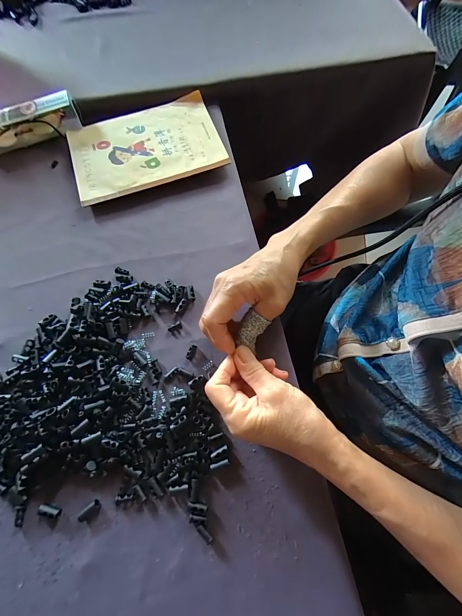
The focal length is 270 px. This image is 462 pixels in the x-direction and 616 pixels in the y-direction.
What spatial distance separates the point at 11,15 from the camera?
1.631ft

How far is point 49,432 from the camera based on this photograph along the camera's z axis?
24.9 centimetres

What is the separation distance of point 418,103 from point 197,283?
58.2cm

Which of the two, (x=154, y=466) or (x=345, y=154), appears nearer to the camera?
(x=154, y=466)

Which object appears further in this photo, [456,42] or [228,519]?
[456,42]

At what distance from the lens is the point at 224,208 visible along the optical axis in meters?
0.358

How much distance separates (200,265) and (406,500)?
290mm

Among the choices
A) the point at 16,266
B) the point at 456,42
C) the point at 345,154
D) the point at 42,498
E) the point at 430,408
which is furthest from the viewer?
the point at 456,42

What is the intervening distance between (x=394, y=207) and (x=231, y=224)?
203 millimetres

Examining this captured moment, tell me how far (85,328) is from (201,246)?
16.6cm

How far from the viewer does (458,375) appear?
204 mm

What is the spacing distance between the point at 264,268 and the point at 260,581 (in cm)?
26.9

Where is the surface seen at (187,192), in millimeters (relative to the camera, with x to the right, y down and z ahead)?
(-60, -161, 370)

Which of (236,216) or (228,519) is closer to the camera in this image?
(228,519)

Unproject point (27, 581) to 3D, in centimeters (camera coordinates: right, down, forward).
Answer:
(-17.7, 23.8, 23.1)

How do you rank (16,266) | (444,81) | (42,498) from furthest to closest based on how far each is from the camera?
(444,81) → (16,266) → (42,498)

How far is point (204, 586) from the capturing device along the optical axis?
0.226m

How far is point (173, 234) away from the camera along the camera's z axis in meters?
0.348

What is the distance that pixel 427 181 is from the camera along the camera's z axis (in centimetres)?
30.3

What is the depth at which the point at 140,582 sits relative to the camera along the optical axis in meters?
0.228

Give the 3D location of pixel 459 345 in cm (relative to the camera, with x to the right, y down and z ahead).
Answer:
(18.3, 3.0, 21.3)

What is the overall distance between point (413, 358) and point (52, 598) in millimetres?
370

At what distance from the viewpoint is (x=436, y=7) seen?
0.918 m
